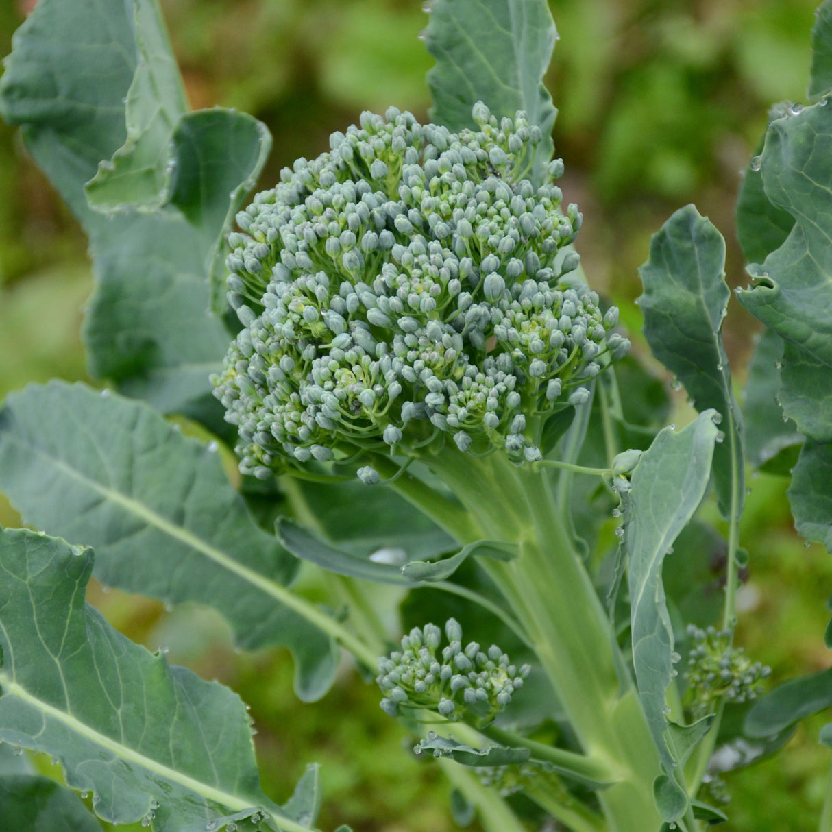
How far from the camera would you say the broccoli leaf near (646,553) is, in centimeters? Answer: about 31 centimeters
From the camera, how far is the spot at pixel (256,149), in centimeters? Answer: about 39 centimeters
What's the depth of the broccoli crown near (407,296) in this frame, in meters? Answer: about 0.32 meters
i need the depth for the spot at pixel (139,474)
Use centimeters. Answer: about 43 centimeters
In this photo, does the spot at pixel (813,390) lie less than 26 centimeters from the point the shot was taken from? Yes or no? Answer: no
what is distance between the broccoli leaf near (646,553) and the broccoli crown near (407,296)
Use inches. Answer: about 3 inches
